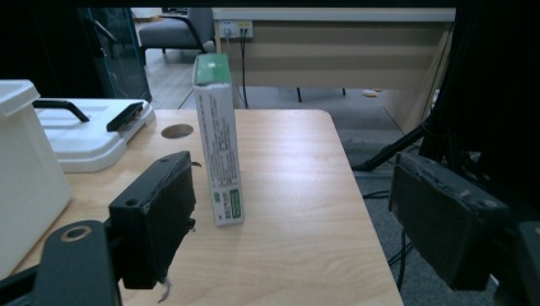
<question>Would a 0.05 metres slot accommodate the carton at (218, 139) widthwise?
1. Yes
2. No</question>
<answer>1. Yes</answer>
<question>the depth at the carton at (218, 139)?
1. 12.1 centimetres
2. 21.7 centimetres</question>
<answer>2. 21.7 centimetres</answer>
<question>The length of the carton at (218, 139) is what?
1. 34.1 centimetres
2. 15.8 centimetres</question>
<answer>2. 15.8 centimetres</answer>
